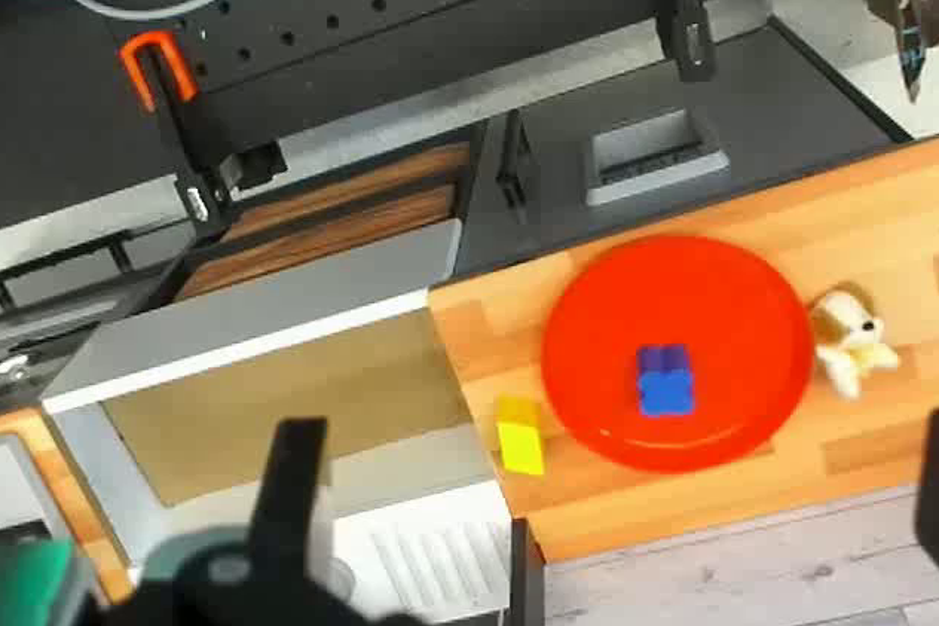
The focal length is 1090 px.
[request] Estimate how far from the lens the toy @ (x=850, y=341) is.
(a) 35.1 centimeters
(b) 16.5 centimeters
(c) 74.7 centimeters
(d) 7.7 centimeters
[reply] c
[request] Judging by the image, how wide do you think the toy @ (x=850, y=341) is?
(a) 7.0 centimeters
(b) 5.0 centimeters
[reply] b
